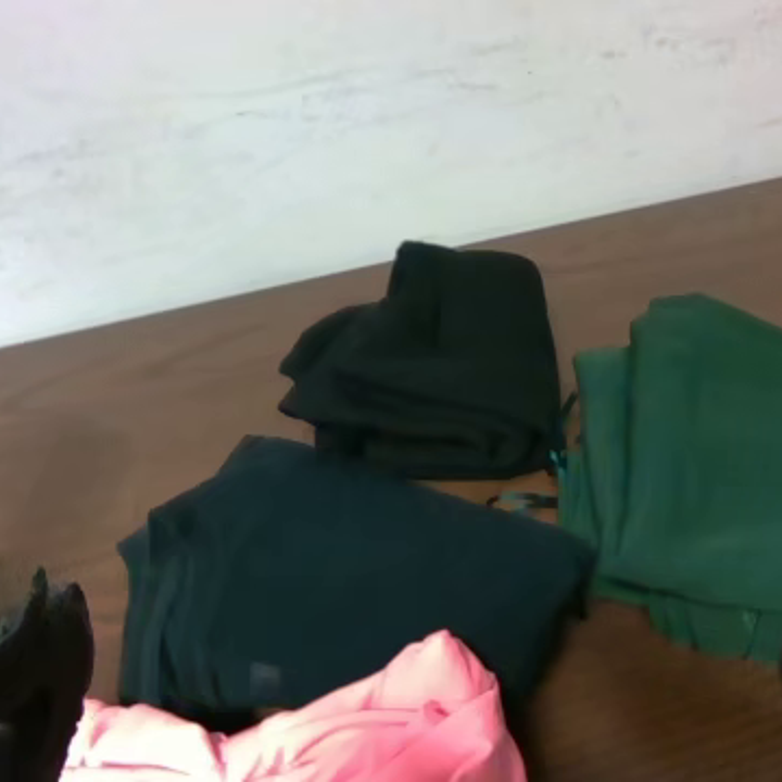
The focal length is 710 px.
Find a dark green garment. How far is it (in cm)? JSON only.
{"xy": [741, 498], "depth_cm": 26.3}
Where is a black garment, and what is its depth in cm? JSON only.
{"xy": [424, 392], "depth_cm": 34.3}
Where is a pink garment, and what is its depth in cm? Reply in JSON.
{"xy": [405, 726], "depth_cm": 20.6}
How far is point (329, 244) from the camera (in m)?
0.614
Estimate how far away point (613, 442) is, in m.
0.297
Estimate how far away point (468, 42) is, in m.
0.549
